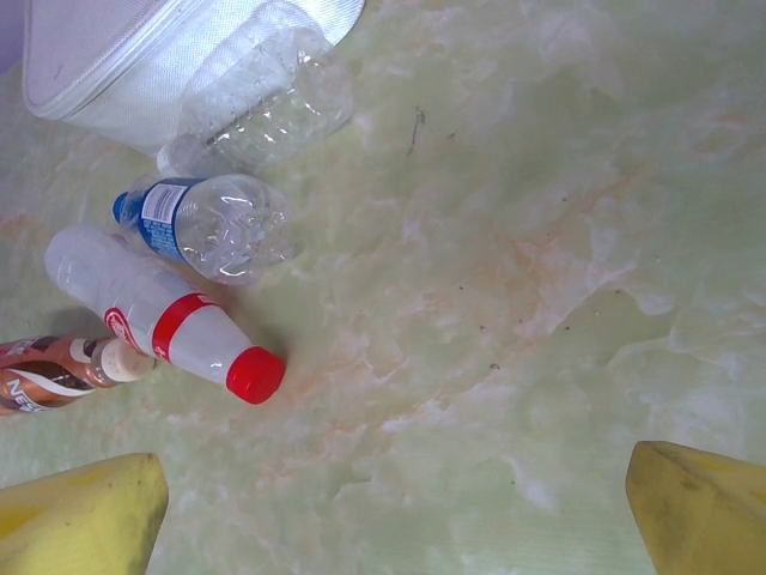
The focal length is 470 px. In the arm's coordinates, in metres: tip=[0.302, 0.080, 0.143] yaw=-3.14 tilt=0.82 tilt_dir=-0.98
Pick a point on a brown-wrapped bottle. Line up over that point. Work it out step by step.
Brown-wrapped bottle: pixel (46, 371)
Spot straight below the gripper: (548, 426)
Error right in the image ≈ -0.336 m
Error up in the image ≈ 0.036 m
Image right, in the arm's axes = (cos(yaw), sin(yaw)) = (cos(-3.14), sin(-3.14)) = (-1.000, -0.002)
Image up, in the arm's axes = (-sin(yaw), cos(yaw)) = (0.002, -1.000)
Move = error right × image right + error up × image up = -0.336 × (-1.000, -0.002) + 0.036 × (0.002, -1.000) = (0.336, -0.035) m
Goal = tip + move = (0.302, 0.080) + (0.336, -0.035) = (0.638, 0.045) m
Distance to move = √(0.336² + (-0.035)²) = 0.338 m
Lined up before the move (within 0.02 m)? 0.338 ≥ 0.02, so no
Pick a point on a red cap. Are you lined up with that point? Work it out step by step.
Red cap: pixel (256, 371)
Spot straight below the gripper: (548, 426)
Error right in the image ≈ -0.150 m
Error up in the image ≈ 0.029 m
Image right, in the arm's axes = (cos(yaw), sin(yaw)) = (cos(-3.14), sin(-3.14)) = (-1.000, -0.002)
Image up, in the arm's axes = (-sin(yaw), cos(yaw)) = (0.002, -1.000)
Move = error right × image right + error up × image up = -0.150 × (-1.000, -0.002) + 0.029 × (0.002, -1.000) = (0.150, -0.029) m
Goal = tip + move = (0.302, 0.080) + (0.150, -0.029) = (0.452, 0.051) m
Distance to move = √(0.150² + (-0.029)²) = 0.153 m
Lined up (within 0.02 m)? 0.153 ≥ 0.02, so no
